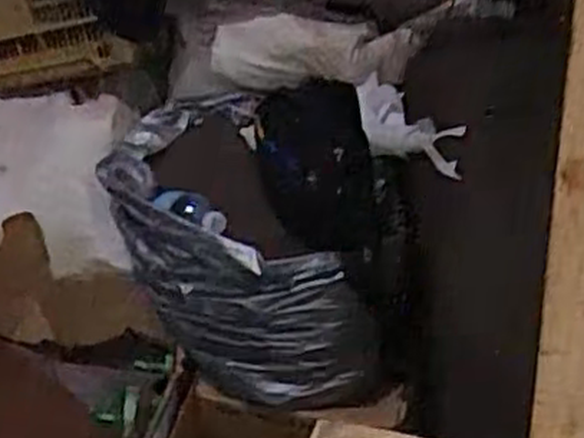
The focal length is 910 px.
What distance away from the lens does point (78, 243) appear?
1625 mm

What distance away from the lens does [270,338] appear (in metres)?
1.343

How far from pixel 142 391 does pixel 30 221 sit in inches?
14.64

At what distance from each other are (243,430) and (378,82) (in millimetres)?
581

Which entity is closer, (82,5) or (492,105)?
(492,105)

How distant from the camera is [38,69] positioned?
170.5cm

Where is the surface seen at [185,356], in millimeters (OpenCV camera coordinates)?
(-166, 215, 1406)

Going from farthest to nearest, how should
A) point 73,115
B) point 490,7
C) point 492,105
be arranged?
point 73,115 > point 490,7 > point 492,105

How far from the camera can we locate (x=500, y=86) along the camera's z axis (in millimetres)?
1284

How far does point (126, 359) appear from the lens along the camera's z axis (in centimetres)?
162.0

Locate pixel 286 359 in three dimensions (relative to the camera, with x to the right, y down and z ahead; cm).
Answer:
(-0.9, 21.1, 135.3)

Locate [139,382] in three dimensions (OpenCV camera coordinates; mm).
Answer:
(-274, 294, 1616)

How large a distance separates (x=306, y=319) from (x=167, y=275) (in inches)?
8.50

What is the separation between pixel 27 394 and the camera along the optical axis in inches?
63.69

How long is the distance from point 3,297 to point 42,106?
361 millimetres

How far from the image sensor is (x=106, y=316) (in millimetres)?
1602

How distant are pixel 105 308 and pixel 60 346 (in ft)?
0.424

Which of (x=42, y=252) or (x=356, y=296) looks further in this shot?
(x=42, y=252)

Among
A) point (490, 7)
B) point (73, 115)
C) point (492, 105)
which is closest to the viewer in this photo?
point (492, 105)

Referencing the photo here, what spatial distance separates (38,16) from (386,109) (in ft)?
2.217

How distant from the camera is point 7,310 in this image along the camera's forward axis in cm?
165.8

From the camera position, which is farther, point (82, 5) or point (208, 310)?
point (82, 5)

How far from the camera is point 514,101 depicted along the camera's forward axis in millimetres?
1270
